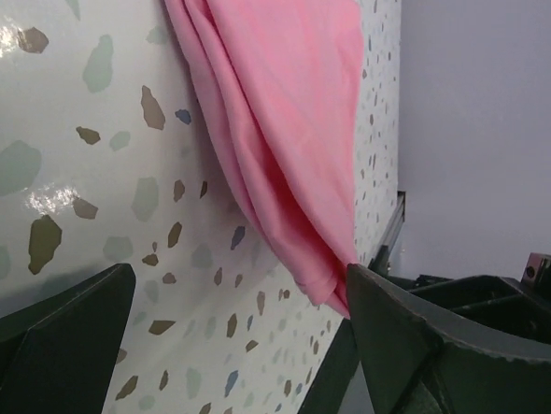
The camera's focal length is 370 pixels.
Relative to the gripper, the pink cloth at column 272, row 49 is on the right.
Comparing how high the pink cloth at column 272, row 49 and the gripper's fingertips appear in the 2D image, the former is higher.
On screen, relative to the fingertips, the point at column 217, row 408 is lower.
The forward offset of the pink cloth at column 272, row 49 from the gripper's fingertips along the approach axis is 126 mm.
